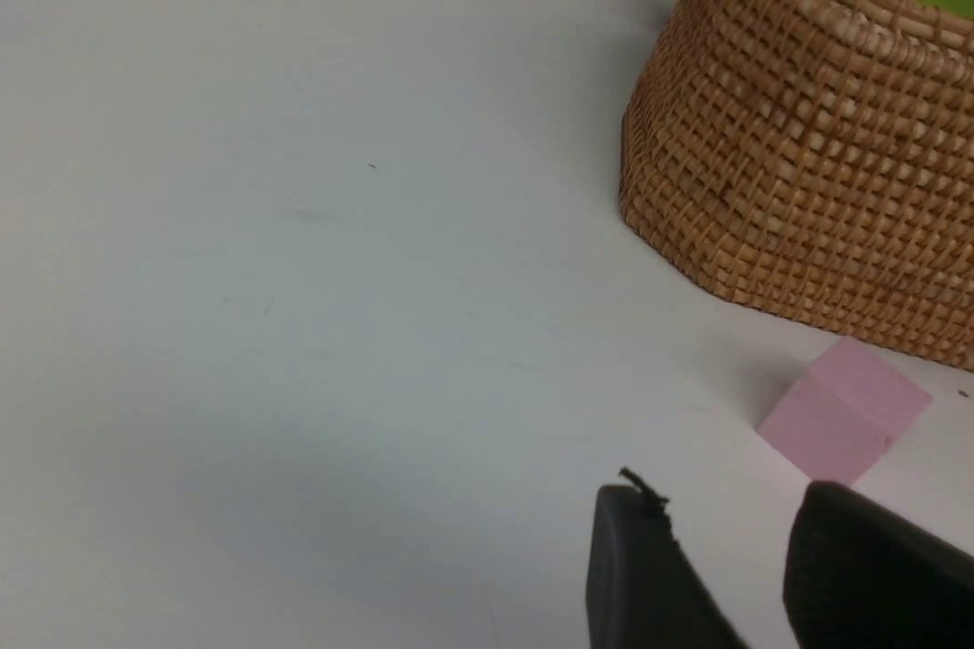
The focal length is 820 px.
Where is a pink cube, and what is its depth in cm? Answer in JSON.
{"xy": [843, 421], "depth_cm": 27.9}
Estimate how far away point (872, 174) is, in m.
0.308
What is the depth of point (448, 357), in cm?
29.4
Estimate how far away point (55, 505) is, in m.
0.221
